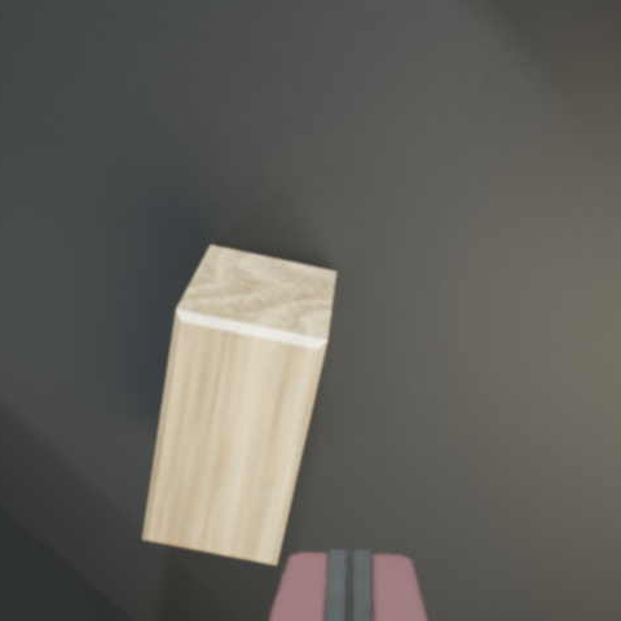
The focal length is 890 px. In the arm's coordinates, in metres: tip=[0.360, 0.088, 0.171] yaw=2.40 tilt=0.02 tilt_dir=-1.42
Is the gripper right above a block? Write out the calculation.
Block: pixel (237, 404)
Going straight down, the gripper lands at: (364, 279)
Gap right in the picture ≈ -0.022 m
Gap up in the picture ≈ -0.011 m
Picture right, in the arm's axes = (cos(yaw), sin(yaw)) = (cos(2.40), sin(2.40)) = (-0.737, 0.675)
Picture up, in the arm's axes = (-sin(yaw), cos(yaw)) = (-0.675, -0.737)
Move = gap right * picture right + gap up * picture up = -0.022 * (-0.737, 0.675) + (-0.011) * (-0.675, -0.737) = (0.024, -0.007) m
Goal = tip + move = (0.360, 0.088) + (0.024, -0.007) = (0.384, 0.081) m
Distance to move = sqrt(0.024^2 + (-0.007)^2) = 0.025 m
Lined up (within 0.02 m)? 0.025 >= 0.02, so no
